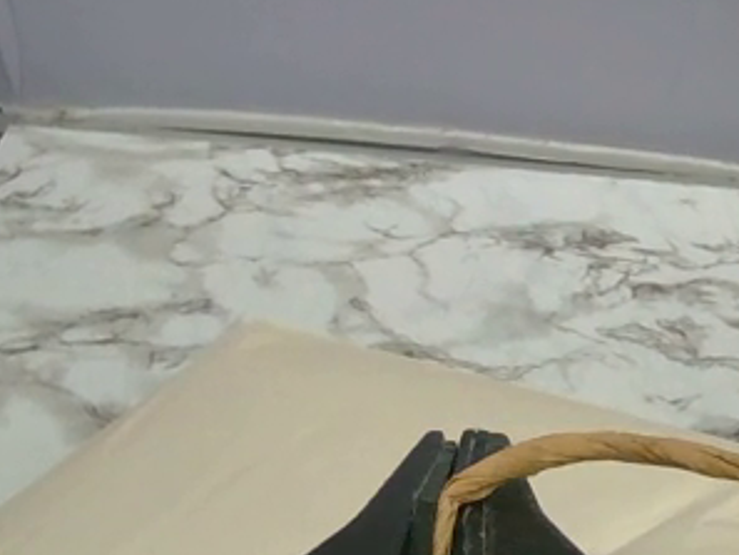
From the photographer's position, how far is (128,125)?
72.9cm

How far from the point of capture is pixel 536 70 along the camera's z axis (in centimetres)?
70.6

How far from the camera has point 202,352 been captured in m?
0.56

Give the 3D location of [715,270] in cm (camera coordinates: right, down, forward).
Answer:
(23.4, -0.5, 63.8)

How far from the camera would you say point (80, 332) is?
1.869 ft

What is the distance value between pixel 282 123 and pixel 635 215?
26.5cm

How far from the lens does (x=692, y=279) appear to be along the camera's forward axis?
62.8cm

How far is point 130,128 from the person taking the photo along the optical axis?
0.73 metres

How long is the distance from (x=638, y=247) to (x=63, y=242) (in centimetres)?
36.8

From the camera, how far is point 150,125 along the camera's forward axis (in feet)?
2.40

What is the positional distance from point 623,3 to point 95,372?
41.8 cm

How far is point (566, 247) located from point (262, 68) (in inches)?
10.04

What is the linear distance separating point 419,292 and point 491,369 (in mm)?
74

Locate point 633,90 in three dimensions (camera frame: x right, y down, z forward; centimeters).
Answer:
(19.5, -13.8, 71.0)

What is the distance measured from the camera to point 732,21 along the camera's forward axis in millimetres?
666

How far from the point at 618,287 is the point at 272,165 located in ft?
0.83

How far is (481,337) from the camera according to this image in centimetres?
58.2

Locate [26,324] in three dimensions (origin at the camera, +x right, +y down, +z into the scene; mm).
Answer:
(-189, 27, 573)
